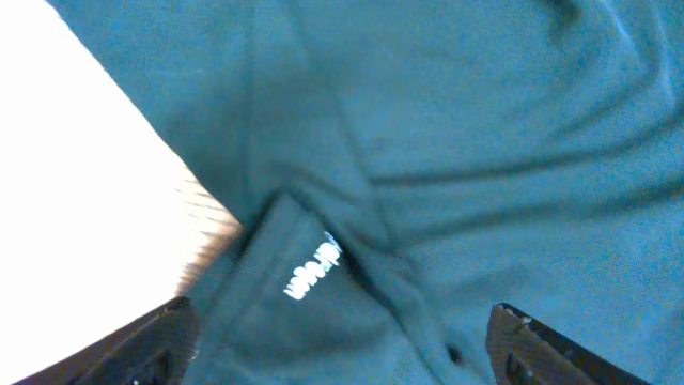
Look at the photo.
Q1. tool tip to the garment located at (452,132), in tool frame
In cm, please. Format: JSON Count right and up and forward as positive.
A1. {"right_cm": 6.6, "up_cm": 1.4, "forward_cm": 13.1}

